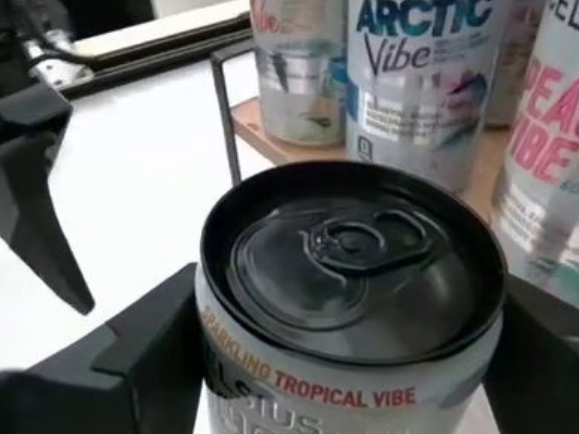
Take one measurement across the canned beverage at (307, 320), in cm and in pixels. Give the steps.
Actual size: about 4.9 cm
Endpoints: (202, 320), (500, 320)
Size in the image = 500 - 202 = 298 px
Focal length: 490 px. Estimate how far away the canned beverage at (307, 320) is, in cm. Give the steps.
Distance = focal length * actual size / size in the image = 490 * 4.9 / 298 = 8.1 cm
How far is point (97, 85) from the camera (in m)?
0.62
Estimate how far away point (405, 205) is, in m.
0.10
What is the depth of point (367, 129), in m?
0.19
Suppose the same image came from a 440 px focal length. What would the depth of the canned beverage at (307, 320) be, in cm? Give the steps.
Distance = focal length * actual size / size in the image = 440 * 4.9 / 298 = 7.2 cm
